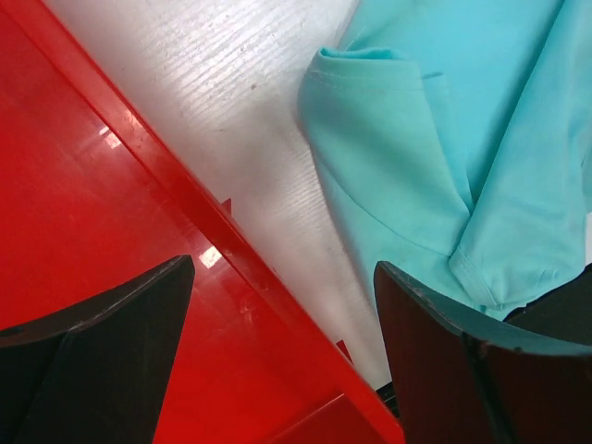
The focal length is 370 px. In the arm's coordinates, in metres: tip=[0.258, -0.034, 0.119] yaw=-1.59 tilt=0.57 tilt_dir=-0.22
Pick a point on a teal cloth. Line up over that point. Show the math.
Teal cloth: at (447, 111)
Spot straight below the gripper: (269, 200)
Gap right in the picture: about 0.121 m
Gap up in the picture: about 0.059 m
Picture right, in the arm's axes = (cos(yaw), sin(yaw)) = (cos(-1.59), sin(-1.59)) = (-0.019, -1.000)
Picture up, in the arm's axes = (-sin(yaw), cos(yaw)) = (1.000, -0.019)
Move = gap right * picture right + gap up * picture up = 0.121 * (-0.019, -1.000) + 0.059 * (1.000, -0.019) = (0.057, -0.122) m
Goal = tip + move = (0.258, -0.034) + (0.057, -0.122) = (0.315, -0.156) m
Distance to move = sqrt(0.057^2 + (-0.122)^2) = 0.135 m
Lined up to begin with (within 0.02 m)? 0.135 >= 0.02, so no
